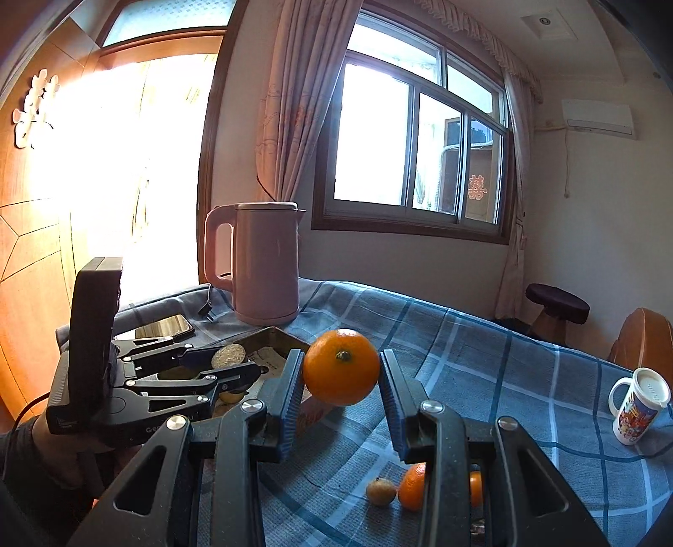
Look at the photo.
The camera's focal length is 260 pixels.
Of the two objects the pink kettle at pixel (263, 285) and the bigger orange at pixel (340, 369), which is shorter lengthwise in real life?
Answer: The bigger orange.
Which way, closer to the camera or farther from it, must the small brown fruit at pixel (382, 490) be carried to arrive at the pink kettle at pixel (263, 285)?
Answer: Farther.
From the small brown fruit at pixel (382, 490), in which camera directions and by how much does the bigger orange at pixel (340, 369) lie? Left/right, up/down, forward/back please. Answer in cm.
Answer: 3.6 cm left, 13.9 cm up, 7.0 cm back.
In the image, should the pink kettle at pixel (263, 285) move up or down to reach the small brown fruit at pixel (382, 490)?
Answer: Down.
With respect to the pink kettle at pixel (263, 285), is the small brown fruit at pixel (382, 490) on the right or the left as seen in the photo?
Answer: Right.
